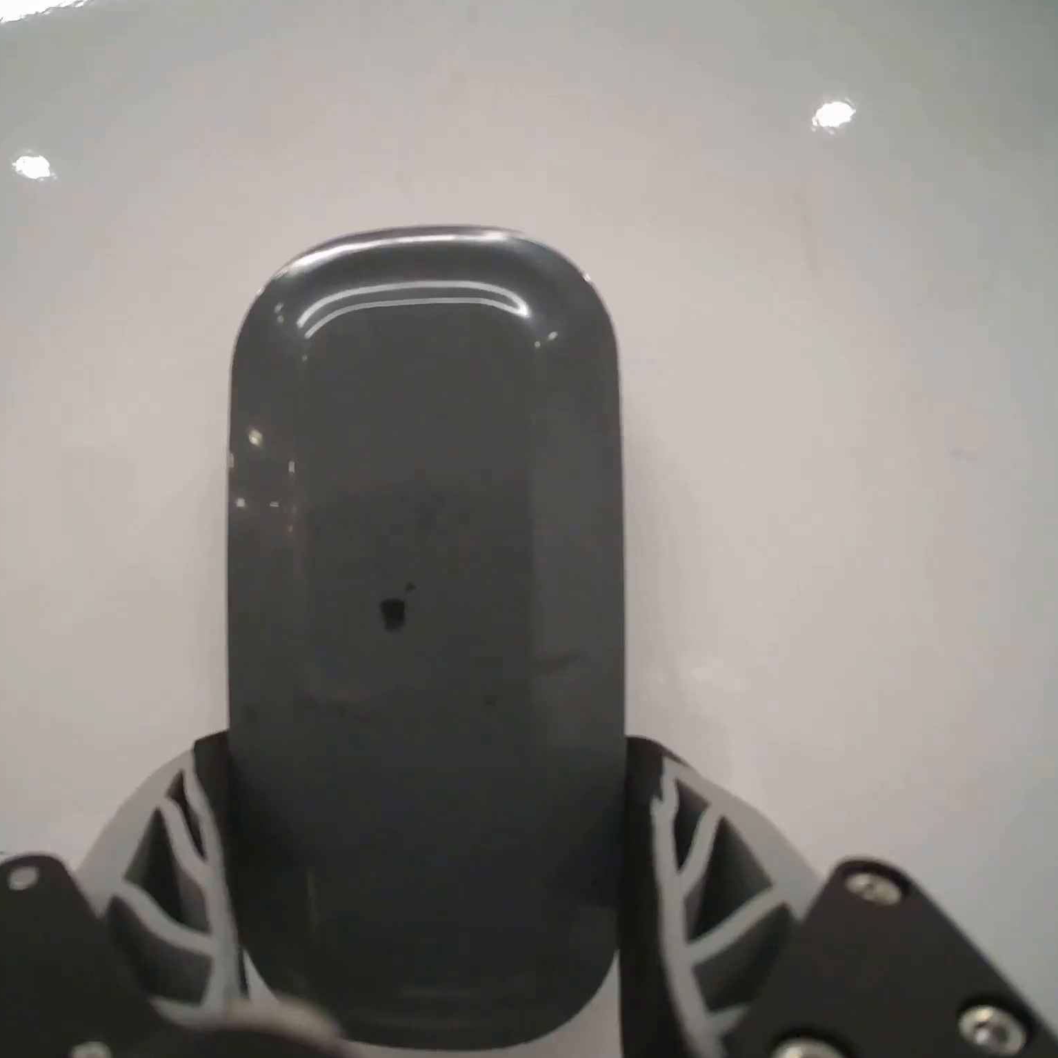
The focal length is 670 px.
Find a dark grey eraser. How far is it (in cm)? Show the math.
Position in the image: (423, 632)
Opposite edges: (425, 227), (428, 1049)
Size in the image = sqrt((428 - 425)^2 + (1049 - 227)^2) = 822 px
Actual size ≈ 12.5 cm
Distance = focal length * actual size / size in the image = 670 * 12.5 / 822 = 10.2 cm
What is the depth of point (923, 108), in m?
0.110
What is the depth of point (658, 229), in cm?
11.3
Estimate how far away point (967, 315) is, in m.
0.110
